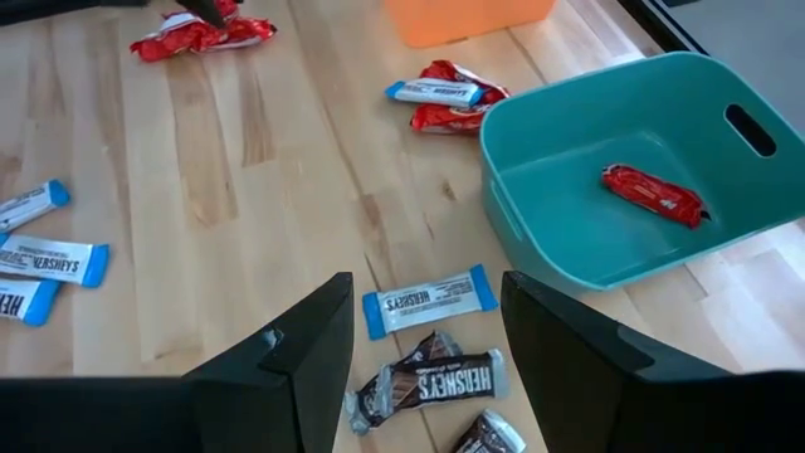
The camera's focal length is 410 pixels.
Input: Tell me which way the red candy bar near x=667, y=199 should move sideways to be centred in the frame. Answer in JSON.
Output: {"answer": "left"}
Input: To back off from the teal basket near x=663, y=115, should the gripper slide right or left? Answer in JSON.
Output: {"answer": "left"}
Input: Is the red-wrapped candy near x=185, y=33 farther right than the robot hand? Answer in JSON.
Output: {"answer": false}
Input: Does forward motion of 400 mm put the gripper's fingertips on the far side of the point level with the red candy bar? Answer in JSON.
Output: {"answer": true}
